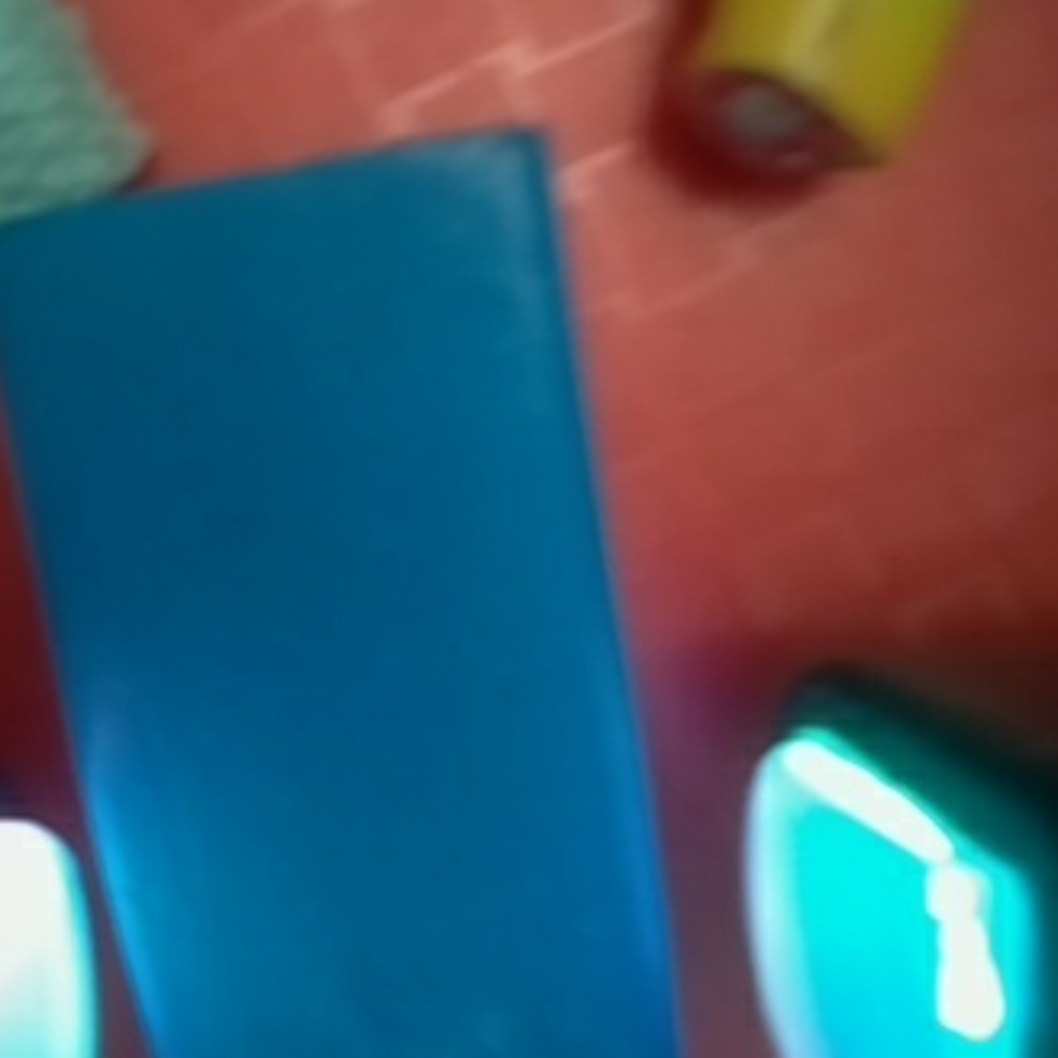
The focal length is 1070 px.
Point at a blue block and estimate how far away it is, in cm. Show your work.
Position in the image: (337, 662)
Edge pixels: (77, 751), (627, 661)
Apparent span = √((627 − 77)² + (751 − 661)²) = 557 px
True span ≈ 2.7 cm
Depth = focal length × true span ÷ apparent span = 1070 × 2.7 ÷ 557 = 5.2 cm
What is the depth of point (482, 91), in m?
0.068
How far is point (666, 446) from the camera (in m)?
0.070
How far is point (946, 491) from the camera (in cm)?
7.1
